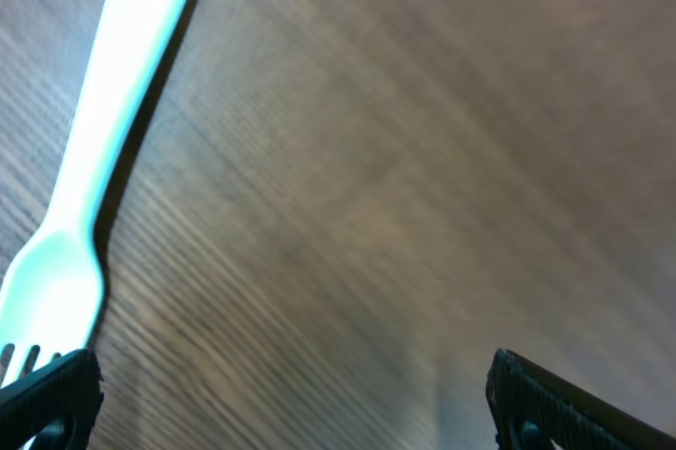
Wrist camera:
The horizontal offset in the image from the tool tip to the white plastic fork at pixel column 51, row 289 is 6.8 centimetres to the left.
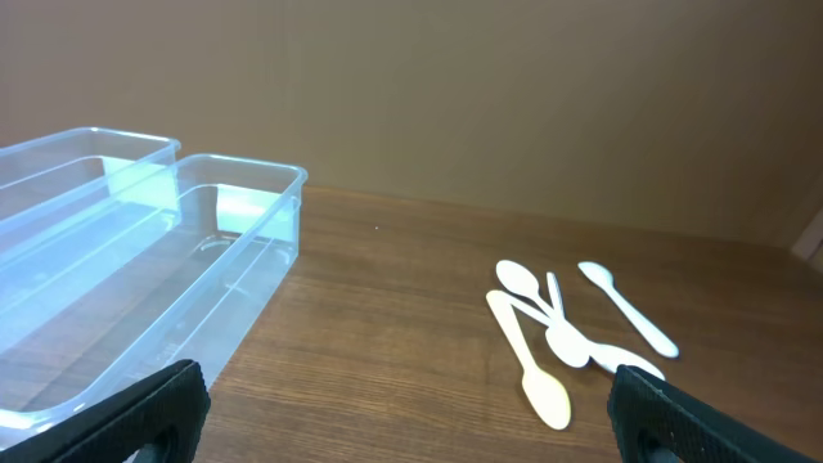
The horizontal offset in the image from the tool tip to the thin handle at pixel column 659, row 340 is 24.0 centimetres to the right.
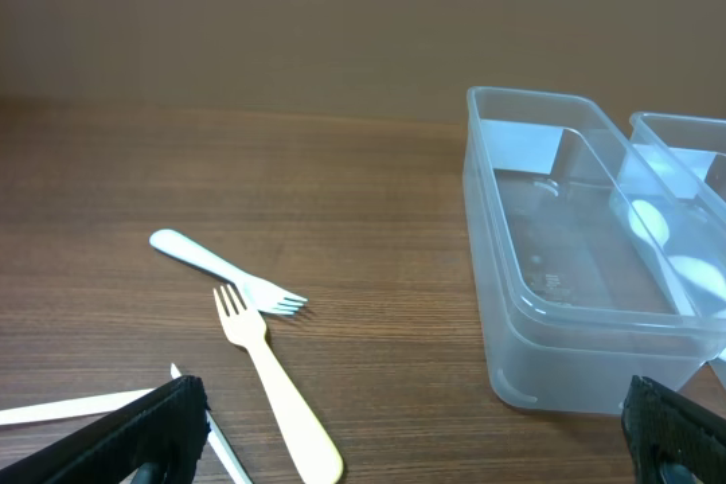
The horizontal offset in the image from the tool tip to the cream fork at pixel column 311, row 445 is 5.8 centimetres to the left.
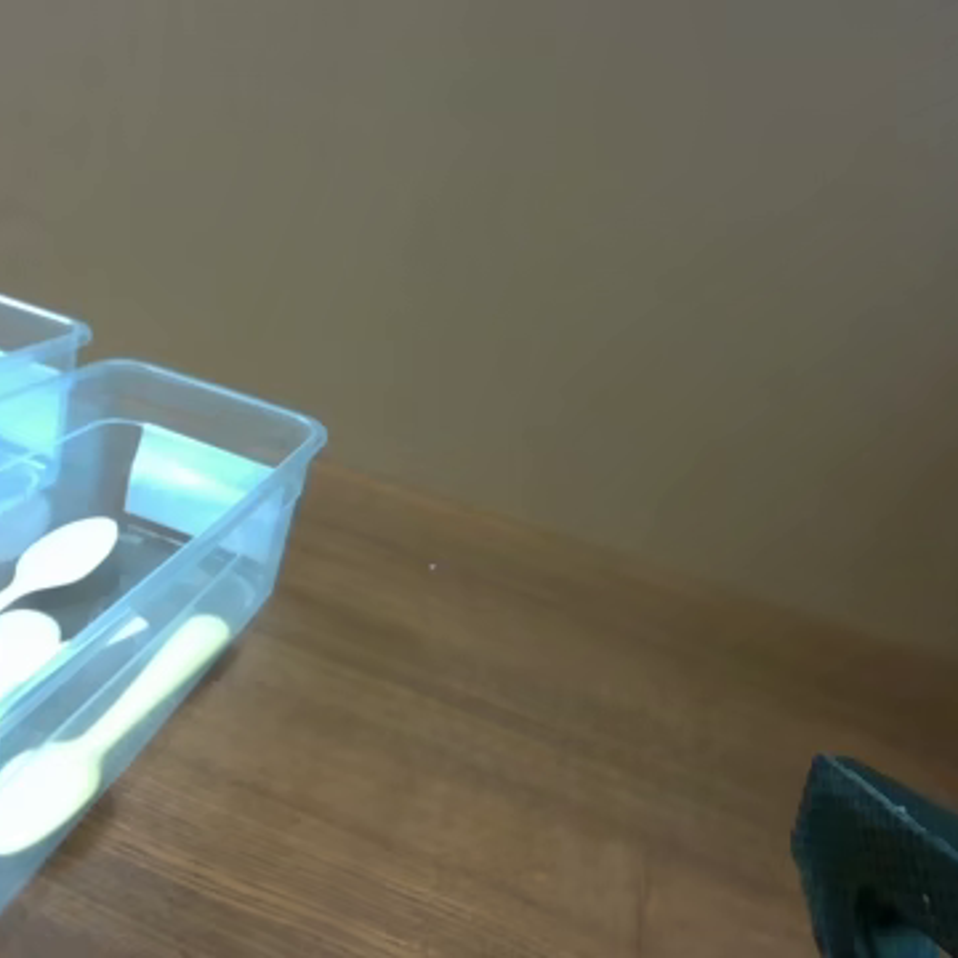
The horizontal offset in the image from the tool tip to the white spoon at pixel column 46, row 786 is 10.5 centimetres to the left.
